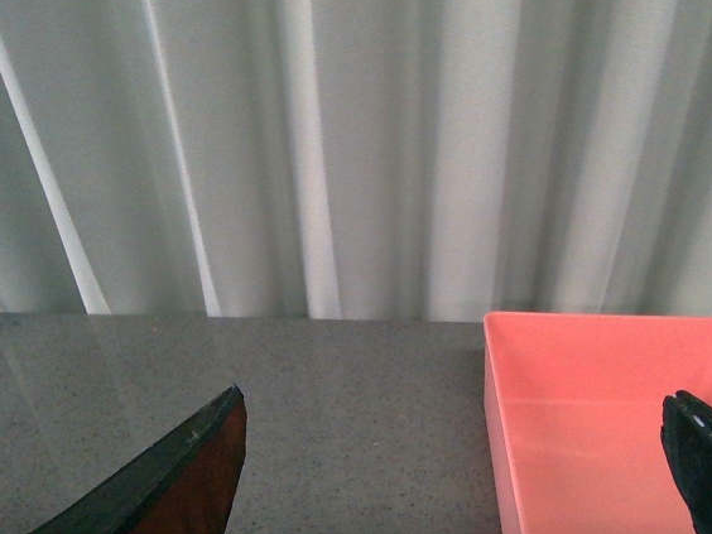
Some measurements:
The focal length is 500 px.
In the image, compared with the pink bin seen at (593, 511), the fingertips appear higher.
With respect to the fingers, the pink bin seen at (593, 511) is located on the right.
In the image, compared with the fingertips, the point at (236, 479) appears lower.
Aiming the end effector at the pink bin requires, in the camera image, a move down.
